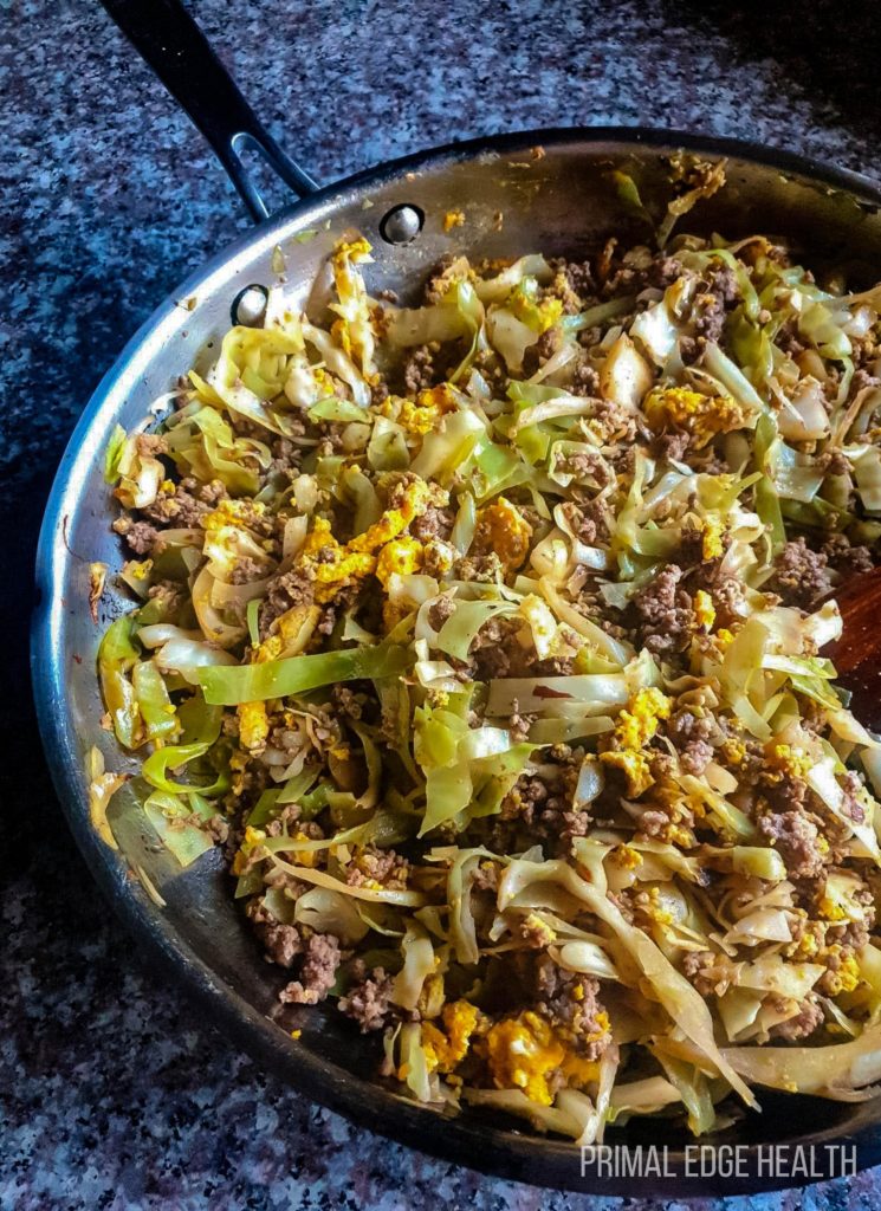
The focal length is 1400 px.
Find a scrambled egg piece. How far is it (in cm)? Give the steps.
Location: (360, 549)
Endpoints: (310, 576), (429, 493)
Apparent span = sqrt((429 - 310)^2 + (576 - 493)^2) = 145 px
Actual span: about 4.2 cm
Distance = focal length * actual span / apparent span = 1400 * 4.2 / 145 = 40.6 cm
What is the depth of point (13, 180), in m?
0.518
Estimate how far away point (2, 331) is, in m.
0.488
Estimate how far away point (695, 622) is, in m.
0.398
